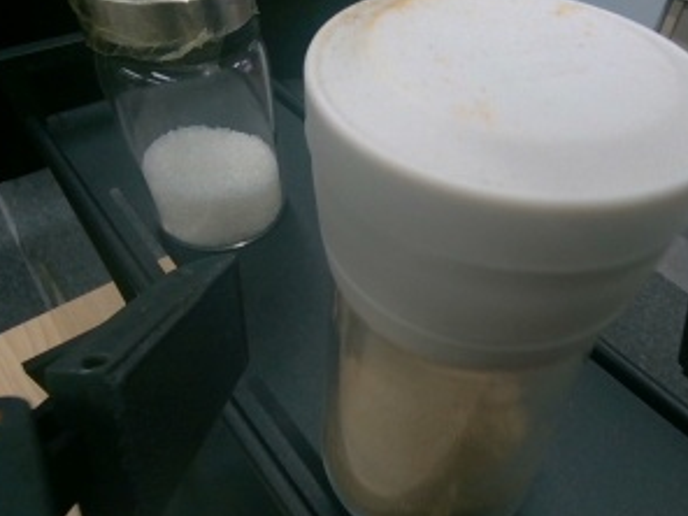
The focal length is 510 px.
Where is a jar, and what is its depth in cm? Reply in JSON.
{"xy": [168, 22], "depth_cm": 15.0}
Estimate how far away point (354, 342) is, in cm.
9.3
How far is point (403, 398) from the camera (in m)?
0.092
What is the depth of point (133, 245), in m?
0.209
